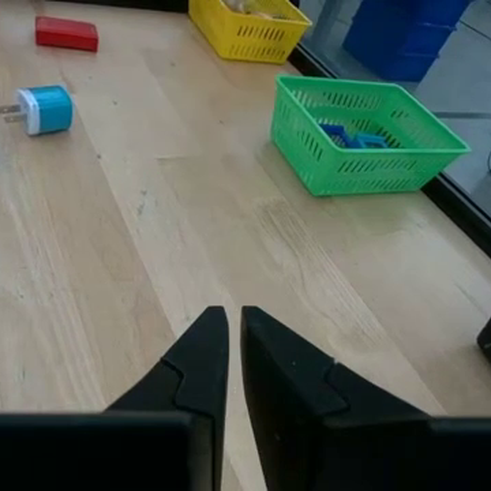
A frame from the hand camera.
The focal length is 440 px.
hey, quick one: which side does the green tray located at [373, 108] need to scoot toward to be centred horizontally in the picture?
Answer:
Left.
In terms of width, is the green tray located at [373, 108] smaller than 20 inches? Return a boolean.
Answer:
True
